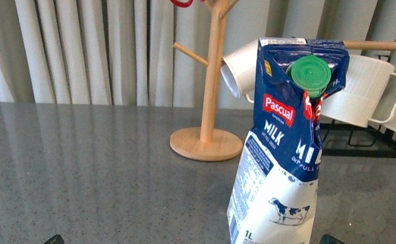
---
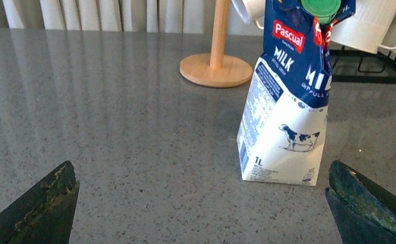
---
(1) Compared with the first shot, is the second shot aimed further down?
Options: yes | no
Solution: yes
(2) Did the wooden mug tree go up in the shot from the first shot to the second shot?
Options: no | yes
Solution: yes
